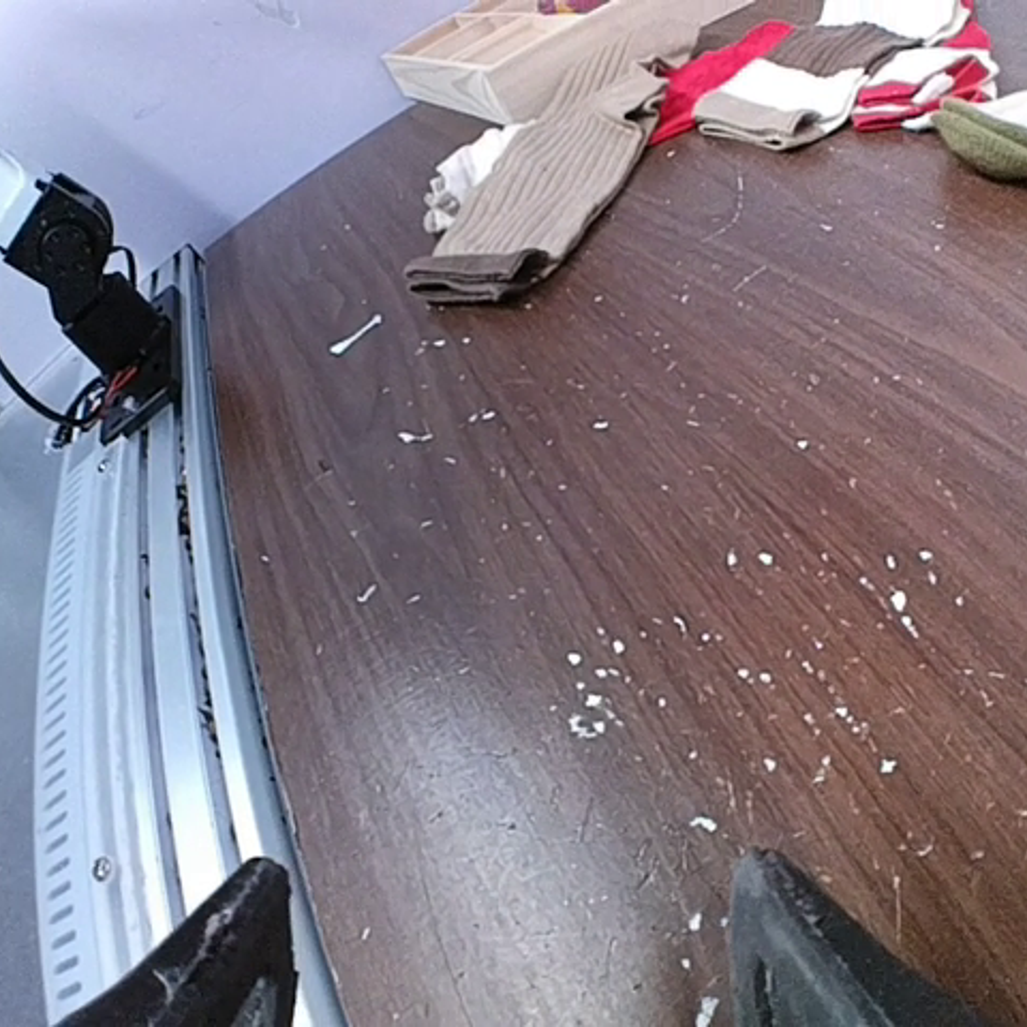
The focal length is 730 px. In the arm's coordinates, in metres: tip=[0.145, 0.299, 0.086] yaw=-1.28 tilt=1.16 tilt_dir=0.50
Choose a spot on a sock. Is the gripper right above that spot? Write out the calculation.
Sock: pixel (563, 170)
Spot straight below the gripper: (655, 942)
Gap right in the image ≈ 0.010 m, after correcting for the viewing angle (in raw pixels, the point is left of the landing spot)
Gap up in the image ≈ 0.353 m
Image right, in the arm's axes = (cos(yaw), sin(yaw)) = (cos(-1.28), sin(-1.28)) = (0.287, -0.958)
Image up, in the arm's axes = (-sin(yaw), cos(yaw)) = (0.958, 0.287)
Move = gap right * image right + gap up * image up = 0.010 * (0.287, -0.958) + 0.353 * (0.958, 0.287) = (0.341, 0.092) m
Target = tip + move = (0.145, 0.299) + (0.341, 0.092) = (0.486, 0.391) m
Length of the move = sqrt(0.341^2 + 0.092^2) = 0.353 m
Lined up (within 0.02 m)? 0.353 >= 0.02, so no
